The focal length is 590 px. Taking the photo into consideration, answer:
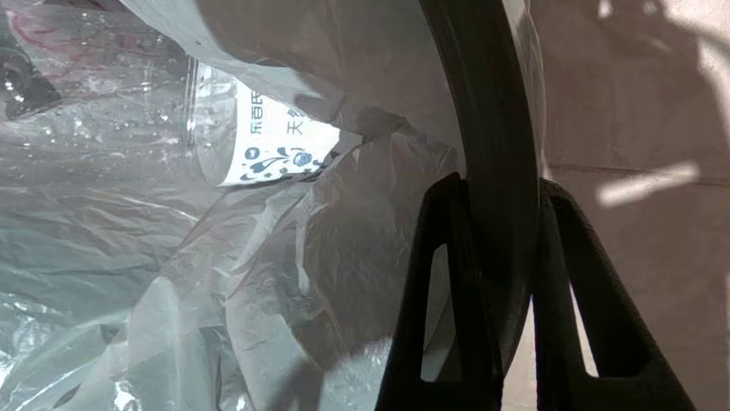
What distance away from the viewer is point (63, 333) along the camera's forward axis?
8.26 inches

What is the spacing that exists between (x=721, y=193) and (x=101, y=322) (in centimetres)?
36.9

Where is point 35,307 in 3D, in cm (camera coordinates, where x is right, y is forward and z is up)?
(-10.6, 21.2, -3.3)

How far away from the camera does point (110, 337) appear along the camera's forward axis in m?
0.211

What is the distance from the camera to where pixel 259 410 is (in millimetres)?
189

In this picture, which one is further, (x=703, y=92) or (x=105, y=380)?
(x=703, y=92)

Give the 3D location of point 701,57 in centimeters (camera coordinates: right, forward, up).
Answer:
(20.5, 34.0, 9.1)

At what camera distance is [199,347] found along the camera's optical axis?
0.199 meters

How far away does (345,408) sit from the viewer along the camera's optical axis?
0.604 ft

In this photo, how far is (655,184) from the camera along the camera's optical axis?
38.4 cm

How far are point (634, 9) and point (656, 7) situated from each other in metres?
0.013

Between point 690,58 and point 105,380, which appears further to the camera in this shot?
point 690,58

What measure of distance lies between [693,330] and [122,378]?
1.329ft

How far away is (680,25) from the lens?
335mm

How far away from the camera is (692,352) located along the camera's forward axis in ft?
1.445

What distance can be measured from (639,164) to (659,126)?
29 millimetres

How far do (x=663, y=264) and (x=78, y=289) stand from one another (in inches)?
14.49

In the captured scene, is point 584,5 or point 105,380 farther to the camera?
point 584,5

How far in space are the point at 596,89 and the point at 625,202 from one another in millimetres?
85

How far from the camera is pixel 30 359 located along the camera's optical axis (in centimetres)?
20.7

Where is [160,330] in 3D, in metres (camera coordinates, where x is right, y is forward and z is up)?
(-0.064, 0.201, -0.040)
